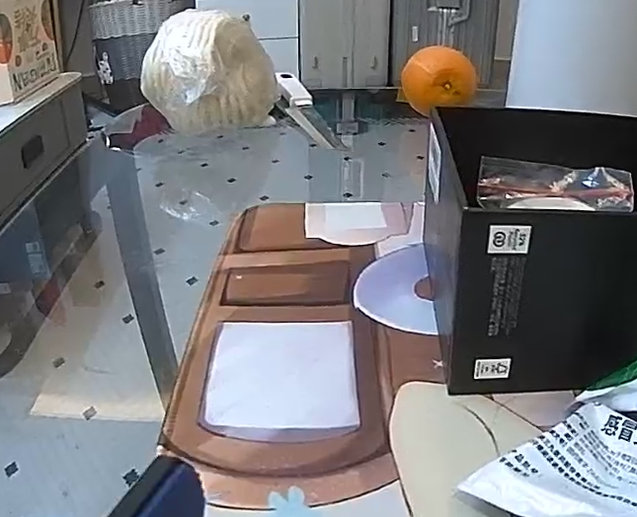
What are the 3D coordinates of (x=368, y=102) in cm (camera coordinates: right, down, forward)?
(4.4, -14.7, 55.9)

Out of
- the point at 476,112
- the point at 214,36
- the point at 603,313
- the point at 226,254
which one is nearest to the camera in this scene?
the point at 603,313

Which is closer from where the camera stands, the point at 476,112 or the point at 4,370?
the point at 4,370

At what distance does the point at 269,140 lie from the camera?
465mm

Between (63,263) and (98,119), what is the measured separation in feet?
6.76

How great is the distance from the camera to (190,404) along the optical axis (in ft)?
0.71

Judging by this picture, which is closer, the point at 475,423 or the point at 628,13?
the point at 475,423

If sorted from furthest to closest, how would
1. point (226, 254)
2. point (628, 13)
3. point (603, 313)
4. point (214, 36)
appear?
point (214, 36), point (628, 13), point (226, 254), point (603, 313)

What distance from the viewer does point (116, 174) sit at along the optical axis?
0.43m

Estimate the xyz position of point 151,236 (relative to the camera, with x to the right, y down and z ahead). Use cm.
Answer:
(-9.7, -1.3, 34.1)

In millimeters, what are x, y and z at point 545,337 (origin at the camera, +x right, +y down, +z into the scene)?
(77, 27, 195)

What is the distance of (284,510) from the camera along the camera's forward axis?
172mm

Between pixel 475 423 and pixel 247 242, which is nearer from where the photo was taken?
pixel 475 423

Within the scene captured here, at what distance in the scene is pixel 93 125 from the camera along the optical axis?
2.17 metres

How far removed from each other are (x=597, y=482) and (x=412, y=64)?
0.41 metres

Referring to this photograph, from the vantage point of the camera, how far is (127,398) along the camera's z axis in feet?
0.73

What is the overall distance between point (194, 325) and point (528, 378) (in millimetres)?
140

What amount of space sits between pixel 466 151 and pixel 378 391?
129 mm

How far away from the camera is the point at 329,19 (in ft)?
6.08

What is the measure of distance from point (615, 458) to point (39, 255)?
1.032ft

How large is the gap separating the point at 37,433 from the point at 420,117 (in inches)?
15.91

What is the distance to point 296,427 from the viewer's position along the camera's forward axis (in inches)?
7.99

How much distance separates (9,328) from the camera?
0.893 ft
